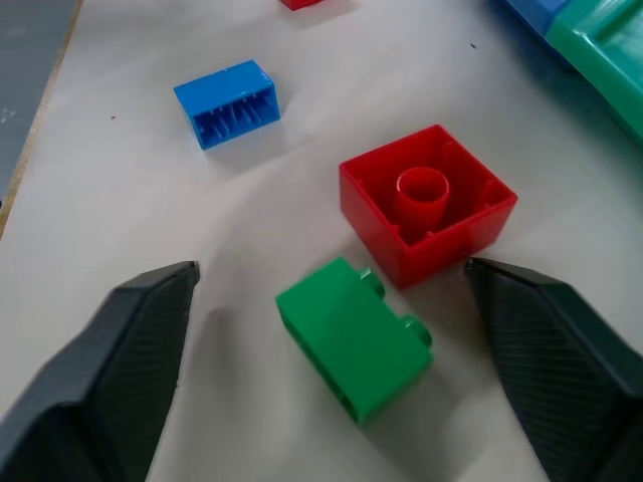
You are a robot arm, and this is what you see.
What depth would a depth sensor at the camera report for the green block seen at (354, 336)?
(1) 6.1 centimeters
(2) 8.6 centimeters
-> 2
Tell me the distance between the green block seen at (354, 336) and the spot at (598, 229).
(1) 7.8 centimeters
(2) 15.0 centimeters
-> 1
I want to know how far the spot at (598, 229) is from the camera.
(1) 11.0 centimeters
(2) 42.1 centimeters
(3) 21.5 centimeters
(4) 82.5 centimeters
-> 1
Depth to the spot at (492, 377), please.
(1) 9.3 centimeters
(2) 4.5 centimeters
-> 1
